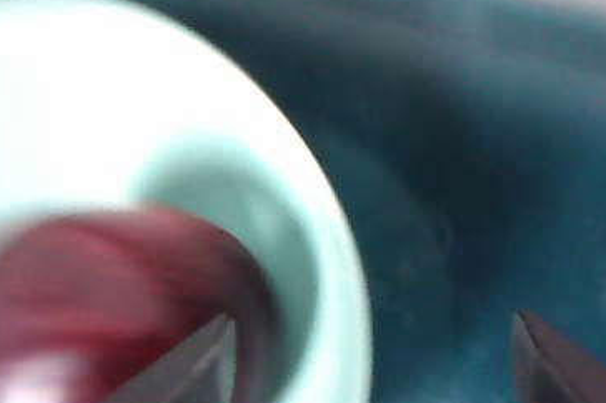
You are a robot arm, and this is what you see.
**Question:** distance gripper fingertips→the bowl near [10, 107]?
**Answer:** 11 cm.

